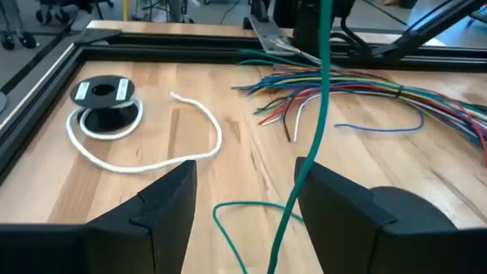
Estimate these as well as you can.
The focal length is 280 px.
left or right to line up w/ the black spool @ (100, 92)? Left
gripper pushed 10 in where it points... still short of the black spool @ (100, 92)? Nope
